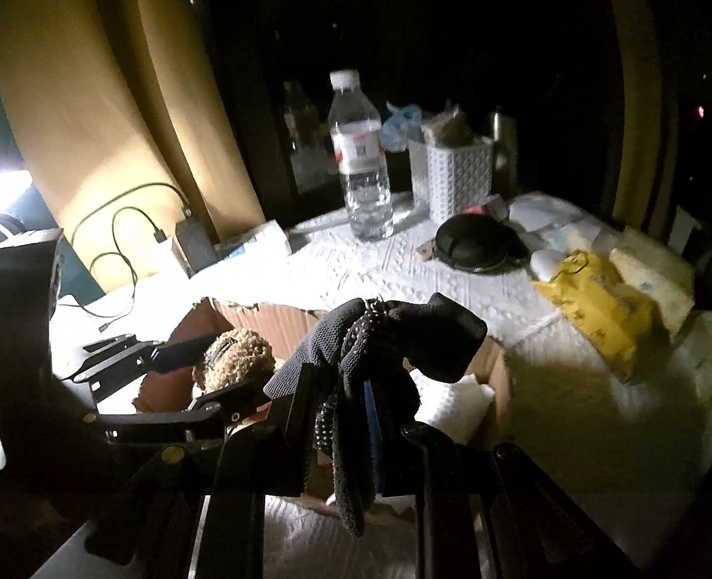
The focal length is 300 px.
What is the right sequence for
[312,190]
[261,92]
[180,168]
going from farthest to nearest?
1. [312,190]
2. [261,92]
3. [180,168]

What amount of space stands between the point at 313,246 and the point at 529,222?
0.984 feet

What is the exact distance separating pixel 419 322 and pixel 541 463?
170 mm

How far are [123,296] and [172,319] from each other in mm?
140

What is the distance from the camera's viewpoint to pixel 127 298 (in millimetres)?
376

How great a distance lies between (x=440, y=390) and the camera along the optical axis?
0.562 ft

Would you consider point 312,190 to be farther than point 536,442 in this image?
Yes

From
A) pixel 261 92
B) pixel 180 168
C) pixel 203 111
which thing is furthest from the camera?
pixel 261 92

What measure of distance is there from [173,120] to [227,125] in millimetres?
72

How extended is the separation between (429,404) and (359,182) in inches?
10.79

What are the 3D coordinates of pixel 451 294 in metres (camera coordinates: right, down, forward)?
(0.104, 0.005, 0.316)

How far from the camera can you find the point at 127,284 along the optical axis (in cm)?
39.3

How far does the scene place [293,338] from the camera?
0.252 meters

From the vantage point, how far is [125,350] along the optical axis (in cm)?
14.8

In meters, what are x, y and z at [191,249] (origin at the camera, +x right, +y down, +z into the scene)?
(-0.211, -0.051, 0.346)

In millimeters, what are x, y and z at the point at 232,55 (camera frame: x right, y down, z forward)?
(-161, -316, 291)

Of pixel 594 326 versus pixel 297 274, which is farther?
pixel 297 274

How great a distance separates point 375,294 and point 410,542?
0.810 feet

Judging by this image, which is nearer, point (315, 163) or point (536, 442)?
point (536, 442)

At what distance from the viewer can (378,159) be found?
334 millimetres

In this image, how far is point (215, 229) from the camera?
39.9cm

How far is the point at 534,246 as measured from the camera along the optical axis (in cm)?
33.5

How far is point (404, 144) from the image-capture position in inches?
16.60
